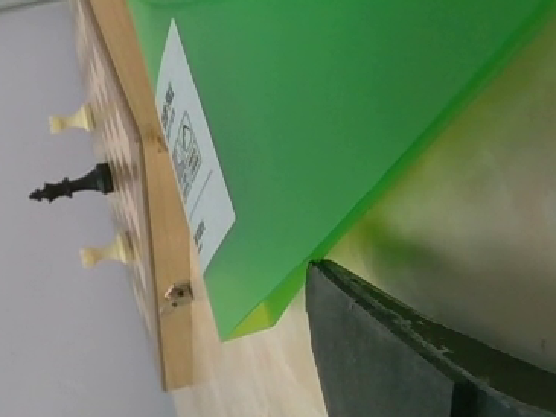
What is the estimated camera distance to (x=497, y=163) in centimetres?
10.5

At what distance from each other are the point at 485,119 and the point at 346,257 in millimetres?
70

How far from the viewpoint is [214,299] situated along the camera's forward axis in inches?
8.80

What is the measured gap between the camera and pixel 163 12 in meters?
0.220

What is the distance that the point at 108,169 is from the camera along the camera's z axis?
0.490 meters

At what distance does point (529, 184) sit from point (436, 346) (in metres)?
0.026

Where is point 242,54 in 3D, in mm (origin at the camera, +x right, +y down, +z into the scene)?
(-9, -40, 169)

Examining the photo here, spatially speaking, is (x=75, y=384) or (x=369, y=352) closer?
(x=369, y=352)

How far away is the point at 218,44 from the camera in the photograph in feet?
0.601

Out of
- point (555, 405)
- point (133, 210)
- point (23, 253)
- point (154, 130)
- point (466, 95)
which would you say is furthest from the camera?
point (23, 253)

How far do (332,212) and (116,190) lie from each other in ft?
1.156

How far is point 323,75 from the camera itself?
137 mm

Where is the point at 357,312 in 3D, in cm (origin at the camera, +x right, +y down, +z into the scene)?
(1.3, 1.8, 12.3)

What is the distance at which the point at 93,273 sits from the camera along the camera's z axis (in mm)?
779

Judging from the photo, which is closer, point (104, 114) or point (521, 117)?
point (521, 117)

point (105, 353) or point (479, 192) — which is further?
point (105, 353)

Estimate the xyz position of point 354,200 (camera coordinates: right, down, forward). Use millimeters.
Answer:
(14, -2, 139)

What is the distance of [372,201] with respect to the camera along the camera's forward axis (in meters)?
0.142

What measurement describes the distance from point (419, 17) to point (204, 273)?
0.136m

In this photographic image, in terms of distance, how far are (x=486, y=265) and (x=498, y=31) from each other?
39 millimetres

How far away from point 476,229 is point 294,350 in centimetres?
12.9

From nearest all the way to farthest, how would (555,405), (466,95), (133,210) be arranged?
(555,405) < (466,95) < (133,210)

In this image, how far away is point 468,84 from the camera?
0.337 feet
